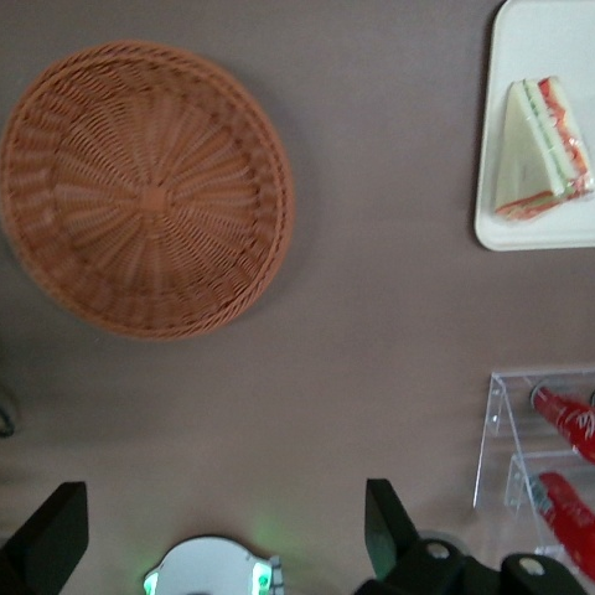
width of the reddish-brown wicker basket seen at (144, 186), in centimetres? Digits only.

29

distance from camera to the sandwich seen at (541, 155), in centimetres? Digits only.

47

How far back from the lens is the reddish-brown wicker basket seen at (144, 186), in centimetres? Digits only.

52

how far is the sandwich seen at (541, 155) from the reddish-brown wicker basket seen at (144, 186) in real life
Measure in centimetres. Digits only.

41

